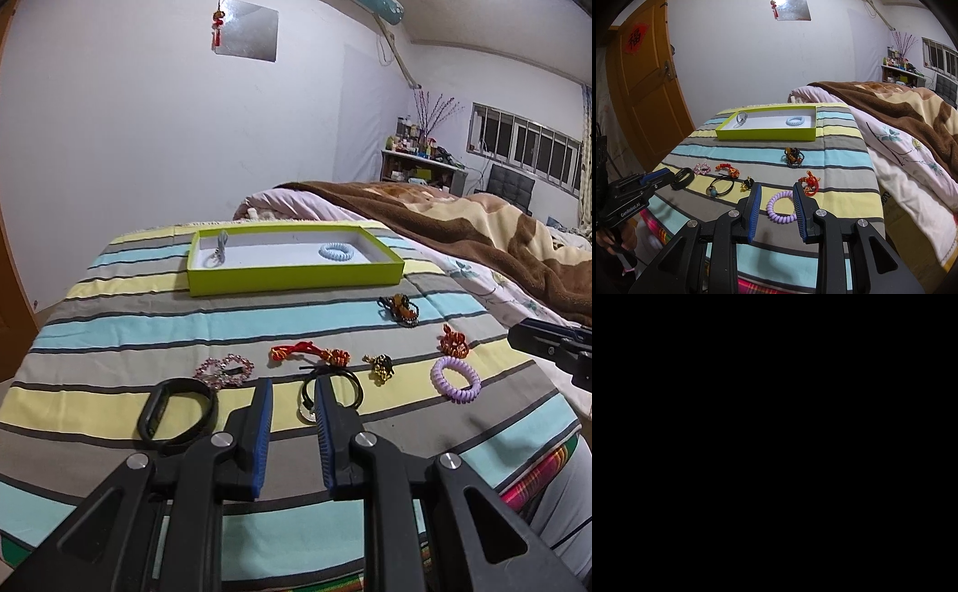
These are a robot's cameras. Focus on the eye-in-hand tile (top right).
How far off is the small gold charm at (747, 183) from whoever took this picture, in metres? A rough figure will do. 0.23 metres
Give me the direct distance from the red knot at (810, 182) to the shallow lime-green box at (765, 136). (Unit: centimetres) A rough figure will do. 18 centimetres
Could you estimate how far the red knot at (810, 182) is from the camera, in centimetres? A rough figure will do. 21 centimetres
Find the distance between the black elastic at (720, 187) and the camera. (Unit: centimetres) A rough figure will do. 24 centimetres
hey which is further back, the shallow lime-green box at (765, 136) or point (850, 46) point (850, 46)
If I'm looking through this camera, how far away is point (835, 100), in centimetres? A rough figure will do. 58 centimetres
